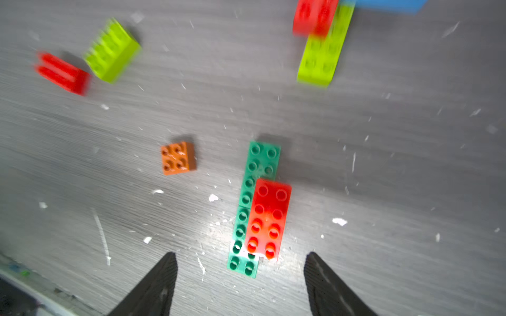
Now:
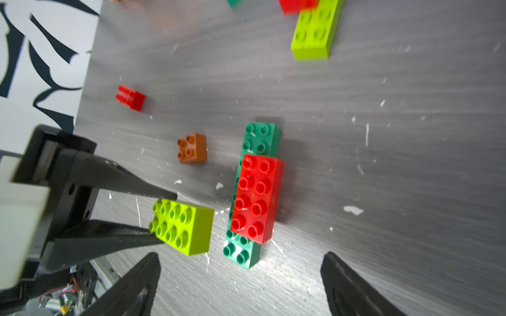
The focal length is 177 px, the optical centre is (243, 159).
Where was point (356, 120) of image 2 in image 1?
[346, 149]
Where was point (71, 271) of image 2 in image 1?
out of view
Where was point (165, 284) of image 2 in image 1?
hidden
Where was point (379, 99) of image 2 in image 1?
[364, 134]
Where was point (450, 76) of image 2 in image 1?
[412, 126]
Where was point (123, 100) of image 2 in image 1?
[54, 77]
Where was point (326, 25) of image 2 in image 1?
[333, 61]
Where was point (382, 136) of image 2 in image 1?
[364, 165]
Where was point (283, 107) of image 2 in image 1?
[283, 127]
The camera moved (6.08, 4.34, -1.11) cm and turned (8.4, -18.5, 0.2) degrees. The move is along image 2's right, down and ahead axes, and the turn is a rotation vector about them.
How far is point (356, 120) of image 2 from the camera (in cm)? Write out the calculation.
Same point in image 1: (346, 149)
Lens distortion: small
Corrected for the turn = (346, 149) rotated by (-8.4, 18.5, -0.2) degrees = (445, 176)
Disparity in x = 445 − 356 = 89 px
Pixels from centre = 445 − 243 = 202 px
Depth = (focal length × move right − pixels from centre × move ahead) ÷ disparity = (177 × 6.08 − 202 × (-1.11)) ÷ 89 = (1076.16 − (-224.22)) ÷ 89 = 1300.38 ÷ 89 = 14.6 cm
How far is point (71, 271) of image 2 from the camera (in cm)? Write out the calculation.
Same point in image 1: out of view, so can't triangulate
Depth ≈ 37.7 cm
